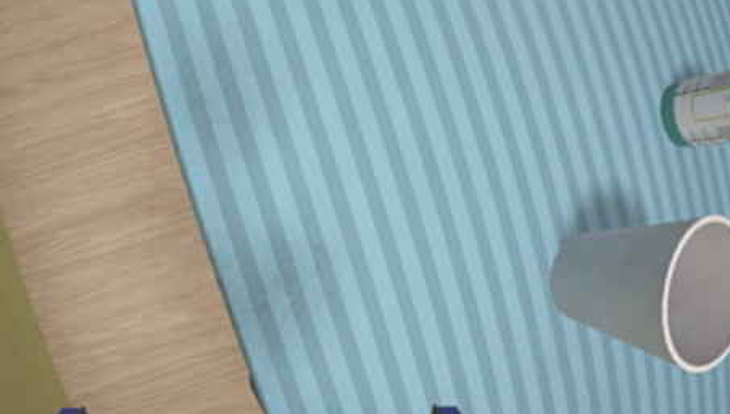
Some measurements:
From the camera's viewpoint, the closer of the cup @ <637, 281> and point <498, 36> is the cup @ <637, 281>.
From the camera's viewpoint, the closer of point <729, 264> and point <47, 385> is point <729, 264>.
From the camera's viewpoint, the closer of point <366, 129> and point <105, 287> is point <366, 129>.
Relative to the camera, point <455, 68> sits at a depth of 34.6 cm.
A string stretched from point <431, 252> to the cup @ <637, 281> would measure 12.0 cm.
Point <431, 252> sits 34.0 cm from the camera.
